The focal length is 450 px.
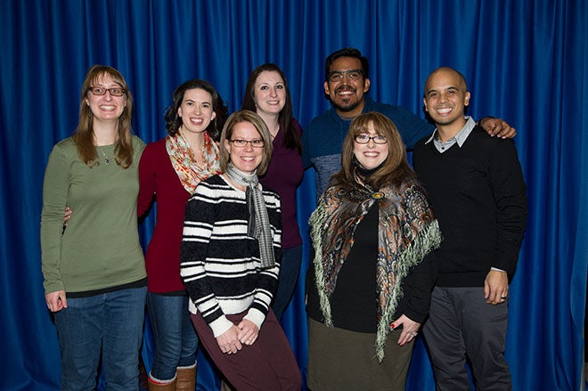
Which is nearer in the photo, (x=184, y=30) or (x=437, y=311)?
(x=437, y=311)

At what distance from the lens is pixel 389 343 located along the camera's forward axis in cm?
185

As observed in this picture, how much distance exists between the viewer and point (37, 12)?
9.76 ft

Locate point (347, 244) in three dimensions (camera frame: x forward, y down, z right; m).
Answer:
(1.87, 0.20, 0.22)

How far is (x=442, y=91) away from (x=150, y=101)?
73.7 inches

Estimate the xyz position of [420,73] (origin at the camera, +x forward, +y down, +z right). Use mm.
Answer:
(2834, -763, 788)

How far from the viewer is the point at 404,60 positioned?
2865mm

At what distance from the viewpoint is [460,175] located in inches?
82.6

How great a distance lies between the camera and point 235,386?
1.84 metres

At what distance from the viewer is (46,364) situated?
10.1ft

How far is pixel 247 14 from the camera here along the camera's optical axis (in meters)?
2.94

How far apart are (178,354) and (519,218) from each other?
70.0 inches

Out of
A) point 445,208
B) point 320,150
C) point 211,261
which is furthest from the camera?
point 320,150

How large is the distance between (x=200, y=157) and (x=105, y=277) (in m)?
0.71

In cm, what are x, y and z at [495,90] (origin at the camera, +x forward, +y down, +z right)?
(279, -65, 124)

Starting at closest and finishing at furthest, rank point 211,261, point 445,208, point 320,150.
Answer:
point 211,261
point 445,208
point 320,150

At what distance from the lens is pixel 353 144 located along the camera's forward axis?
1.98m

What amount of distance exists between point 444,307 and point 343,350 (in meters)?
0.64

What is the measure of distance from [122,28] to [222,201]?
5.88 feet

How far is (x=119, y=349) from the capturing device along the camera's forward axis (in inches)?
83.7

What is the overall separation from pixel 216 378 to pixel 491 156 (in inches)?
89.4

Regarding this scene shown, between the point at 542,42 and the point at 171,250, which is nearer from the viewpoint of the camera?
the point at 171,250

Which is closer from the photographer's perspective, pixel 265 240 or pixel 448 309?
pixel 265 240
